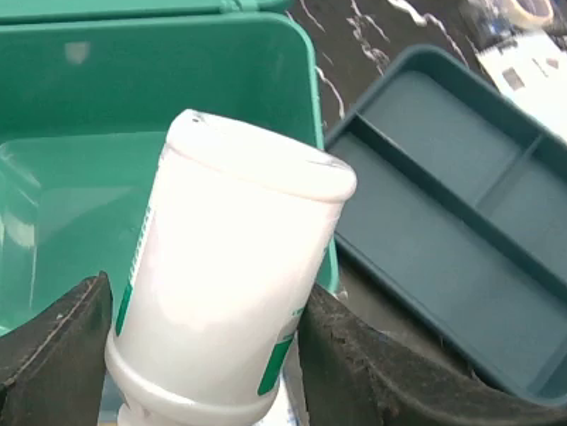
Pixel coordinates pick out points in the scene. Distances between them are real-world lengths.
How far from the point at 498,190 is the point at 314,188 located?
0.33 meters

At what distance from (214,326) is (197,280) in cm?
1.0

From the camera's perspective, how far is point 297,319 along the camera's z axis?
12.6cm

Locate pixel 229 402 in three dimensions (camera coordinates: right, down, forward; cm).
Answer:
(-1.2, 4.1, 12.0)

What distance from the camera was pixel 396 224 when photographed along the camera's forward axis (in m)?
0.39

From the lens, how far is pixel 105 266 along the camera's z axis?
35.7 cm

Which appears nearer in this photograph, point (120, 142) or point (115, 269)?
point (115, 269)

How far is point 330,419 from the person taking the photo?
11.1 cm

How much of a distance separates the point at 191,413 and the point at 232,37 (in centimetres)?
22.2

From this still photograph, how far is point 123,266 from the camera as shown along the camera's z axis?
0.36 meters

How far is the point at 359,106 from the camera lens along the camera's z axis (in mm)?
385

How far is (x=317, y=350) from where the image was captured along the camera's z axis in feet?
0.39

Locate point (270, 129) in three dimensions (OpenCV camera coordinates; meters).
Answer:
(-0.009, -0.052, 0.347)

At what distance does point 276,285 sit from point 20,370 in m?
0.05

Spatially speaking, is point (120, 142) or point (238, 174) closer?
point (238, 174)

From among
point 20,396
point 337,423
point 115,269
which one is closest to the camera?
point 20,396

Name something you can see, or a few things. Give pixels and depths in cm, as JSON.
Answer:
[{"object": "tape roll", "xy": [532, 3], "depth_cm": 45.1}, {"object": "green label", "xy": [276, 363], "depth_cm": 12.6}]

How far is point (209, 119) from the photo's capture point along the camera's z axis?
119 mm
